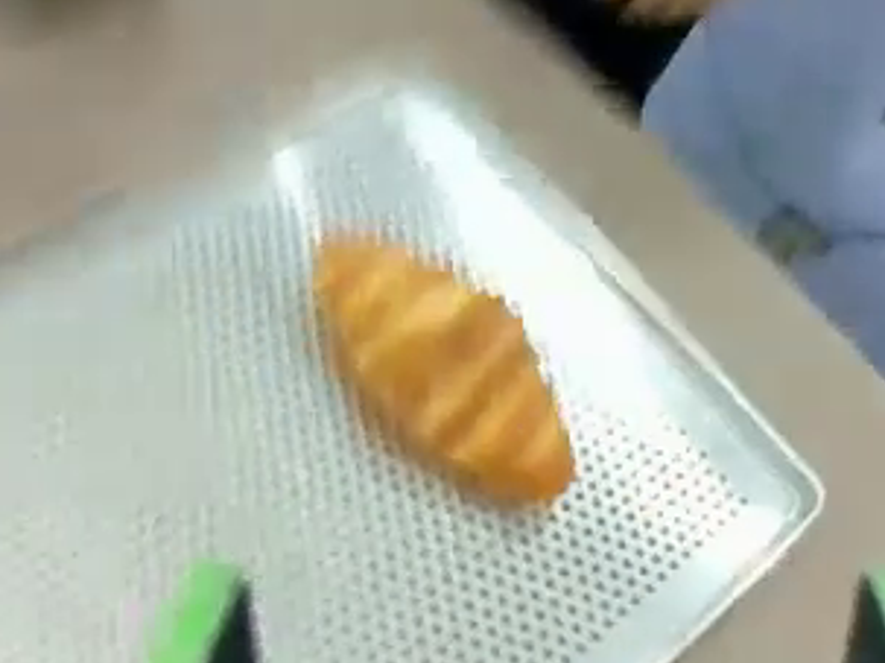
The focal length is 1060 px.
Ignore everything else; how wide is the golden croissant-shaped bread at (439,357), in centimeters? Maybe 6.9 cm.
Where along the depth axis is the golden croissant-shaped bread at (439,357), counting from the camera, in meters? Maybe 0.412 m.
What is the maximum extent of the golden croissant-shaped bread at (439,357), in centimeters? Probably 14.5 cm.
